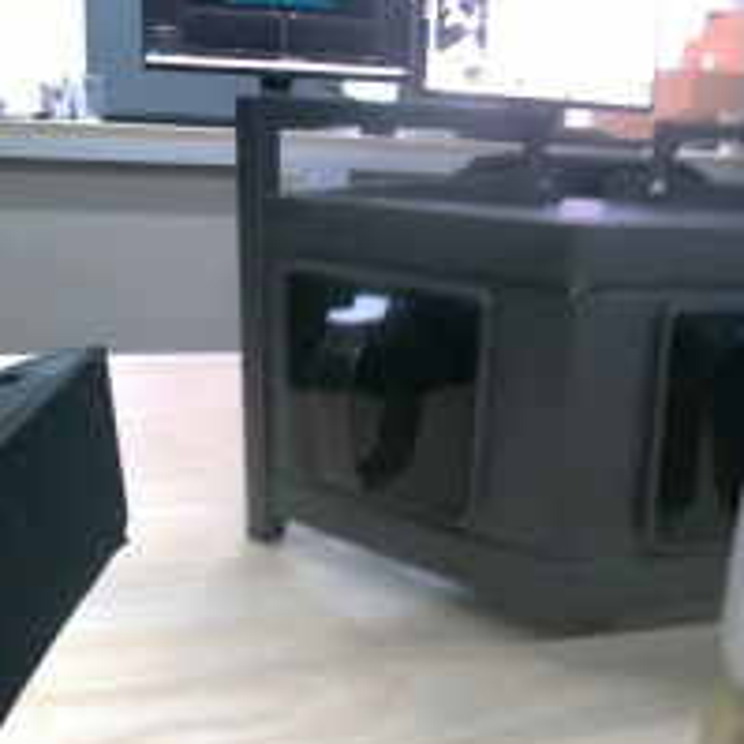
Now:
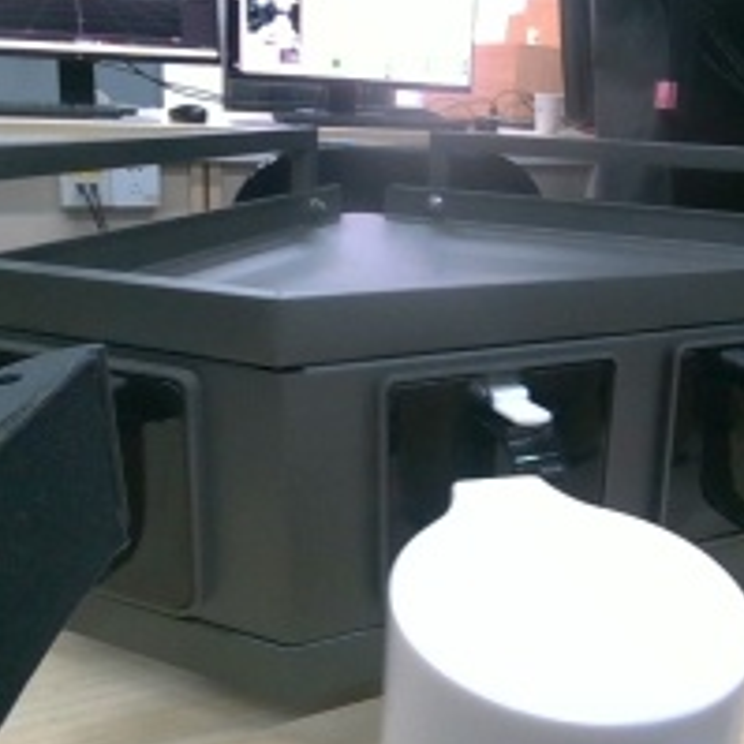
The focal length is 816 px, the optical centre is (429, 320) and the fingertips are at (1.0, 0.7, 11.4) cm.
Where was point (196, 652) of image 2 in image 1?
[461, 564]
